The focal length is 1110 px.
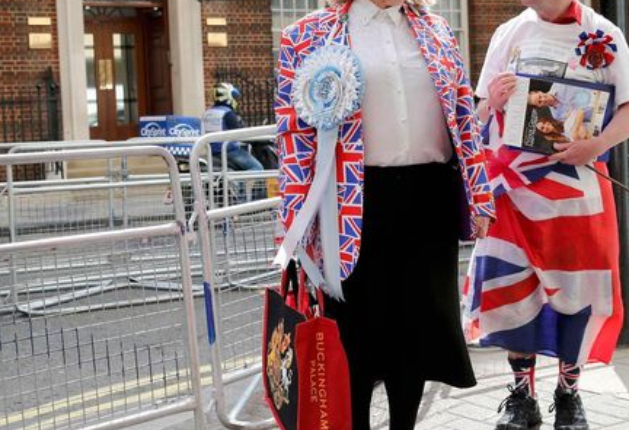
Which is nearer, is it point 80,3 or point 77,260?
point 77,260

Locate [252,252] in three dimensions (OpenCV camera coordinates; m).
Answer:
(-0.30, 0.18, 5.36)

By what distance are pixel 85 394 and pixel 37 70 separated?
13.9m

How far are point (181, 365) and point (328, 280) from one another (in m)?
1.09

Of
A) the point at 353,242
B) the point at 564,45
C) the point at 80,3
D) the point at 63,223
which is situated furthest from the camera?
the point at 80,3

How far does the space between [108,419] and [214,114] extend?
9.41 metres

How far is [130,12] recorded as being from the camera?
19.5 m

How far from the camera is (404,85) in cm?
396

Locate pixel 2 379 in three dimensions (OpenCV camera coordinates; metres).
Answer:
(-1.18, 0.62, 4.17)

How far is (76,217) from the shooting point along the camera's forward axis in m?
8.10

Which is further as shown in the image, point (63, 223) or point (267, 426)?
point (63, 223)

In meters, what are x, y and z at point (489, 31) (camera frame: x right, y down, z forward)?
(3.58, -3.75, 22.88)

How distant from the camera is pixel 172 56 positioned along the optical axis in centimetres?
1917

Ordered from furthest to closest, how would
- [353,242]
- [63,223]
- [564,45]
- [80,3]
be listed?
[80,3]
[63,223]
[564,45]
[353,242]

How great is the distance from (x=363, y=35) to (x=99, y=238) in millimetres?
1360

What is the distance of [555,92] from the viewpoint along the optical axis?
4.58 metres

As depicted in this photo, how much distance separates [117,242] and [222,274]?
0.77m

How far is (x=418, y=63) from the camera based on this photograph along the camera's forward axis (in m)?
4.01

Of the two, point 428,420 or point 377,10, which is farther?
point 428,420

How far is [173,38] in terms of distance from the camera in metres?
19.1

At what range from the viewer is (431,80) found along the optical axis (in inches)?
157

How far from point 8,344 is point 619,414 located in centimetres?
259

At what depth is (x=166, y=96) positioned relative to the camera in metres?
19.6
